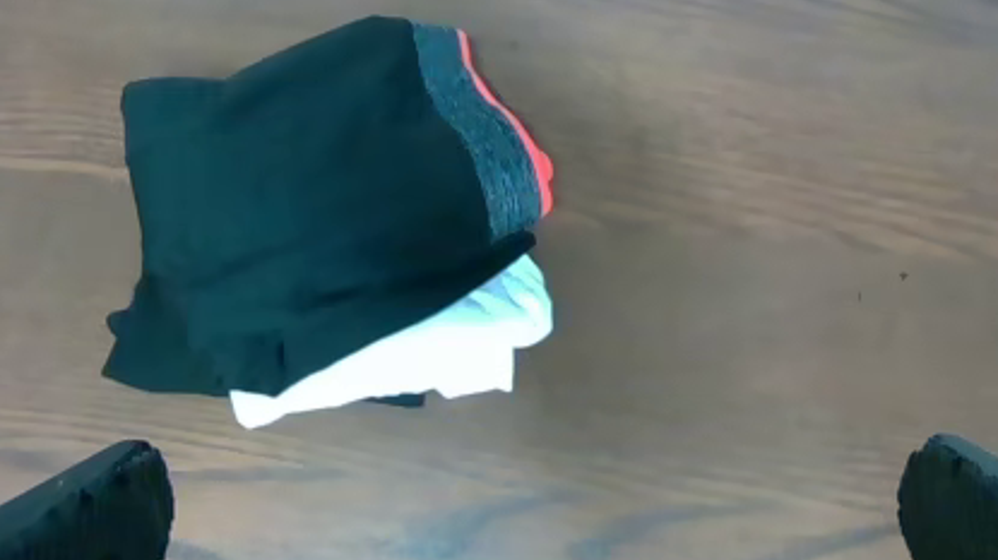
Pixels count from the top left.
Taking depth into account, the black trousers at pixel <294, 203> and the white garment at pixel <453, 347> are 5.0 in apart.
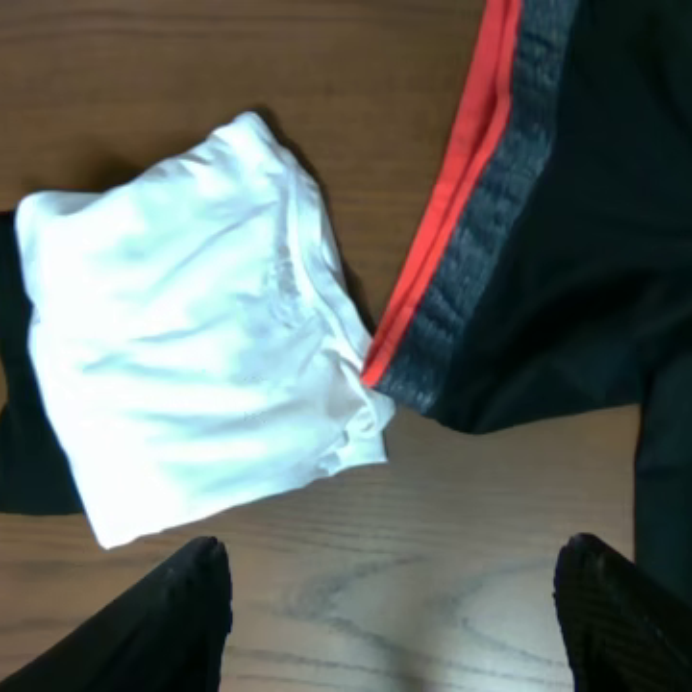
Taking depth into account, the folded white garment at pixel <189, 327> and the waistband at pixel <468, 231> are 7.6 in apart.
